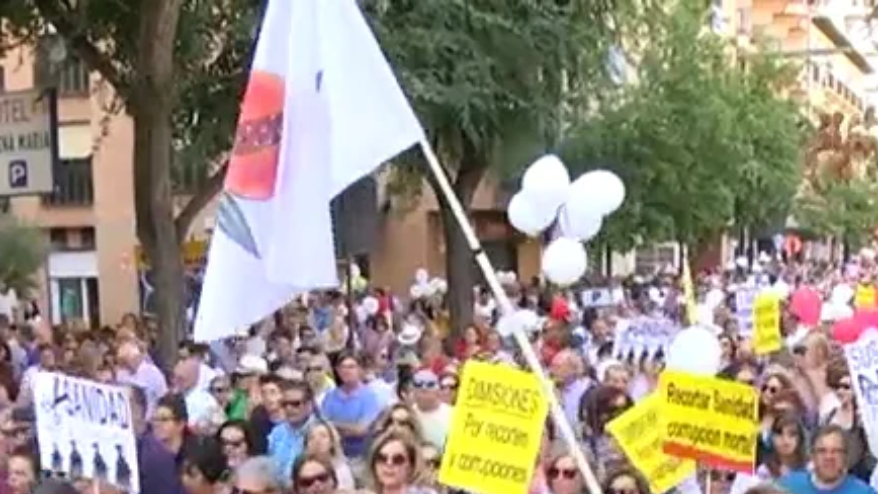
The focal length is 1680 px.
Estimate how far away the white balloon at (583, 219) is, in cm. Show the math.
Endpoints: (559, 212), (599, 231)
True size ≈ 23.3 cm
Size in the image = sqrt((599 - 559)^2 + (231 - 212)^2) = 44 px
Depth = focal length * true size / size in the image = 1680 * 23.3 / 44 = 889.6 cm
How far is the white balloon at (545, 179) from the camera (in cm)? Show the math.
Endpoints: (563, 162), (530, 200)
True size ≈ 25.9 cm
Size in the image = sqrt((563 - 530)^2 + (200 - 162)^2) = 50 px
Depth = focal length * true size / size in the image = 1680 * 25.9 / 50 = 870.2 cm
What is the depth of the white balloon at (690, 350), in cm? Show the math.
Endpoints: (665, 351), (722, 351)
True size ≈ 28.6 cm
Size in the image = 722 - 665 = 57 px
Depth = focal length * true size / size in the image = 1680 * 28.6 / 57 = 842.9 cm
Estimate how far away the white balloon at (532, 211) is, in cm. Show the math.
Endpoints: (508, 203), (553, 223)
True size ≈ 25.7 cm
Size in the image = sqrt((553 - 508)^2 + (223 - 203)^2) = 49 px
Depth = focal length * true size / size in the image = 1680 * 25.7 / 49 = 881.1 cm
